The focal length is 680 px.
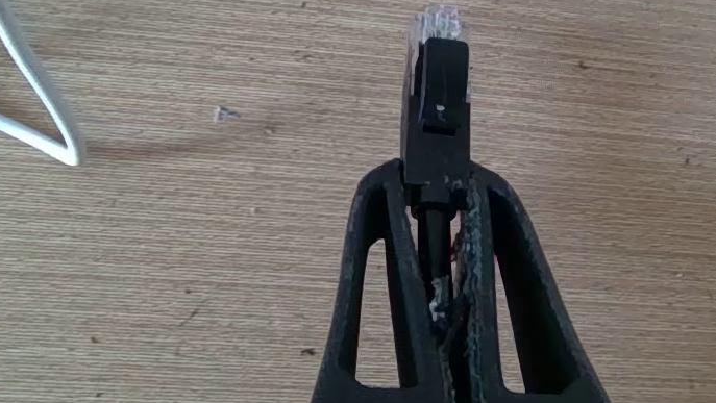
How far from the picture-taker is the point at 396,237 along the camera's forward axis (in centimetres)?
10.3

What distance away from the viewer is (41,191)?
144 mm

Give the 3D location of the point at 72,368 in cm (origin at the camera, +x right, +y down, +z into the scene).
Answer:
(-5.7, 3.3, 13.6)

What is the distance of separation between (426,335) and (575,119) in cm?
9.1

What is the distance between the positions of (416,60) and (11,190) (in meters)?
0.089

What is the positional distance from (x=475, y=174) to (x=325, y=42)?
0.064 m

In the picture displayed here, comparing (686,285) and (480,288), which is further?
(686,285)

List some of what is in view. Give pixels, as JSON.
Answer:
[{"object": "ethernet cable", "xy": [442, 24]}]

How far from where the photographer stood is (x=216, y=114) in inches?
5.98

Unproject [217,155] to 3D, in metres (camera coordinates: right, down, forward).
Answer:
(-0.031, -0.010, 0.150)

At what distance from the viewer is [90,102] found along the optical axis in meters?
0.150

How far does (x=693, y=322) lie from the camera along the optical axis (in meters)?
0.152

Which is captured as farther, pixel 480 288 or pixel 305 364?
pixel 305 364

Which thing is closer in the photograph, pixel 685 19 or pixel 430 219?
pixel 430 219

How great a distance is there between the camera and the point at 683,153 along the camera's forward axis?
0.162m

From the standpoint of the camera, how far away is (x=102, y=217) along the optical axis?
144mm

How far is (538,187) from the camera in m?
0.156

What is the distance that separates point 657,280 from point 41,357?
0.440 feet
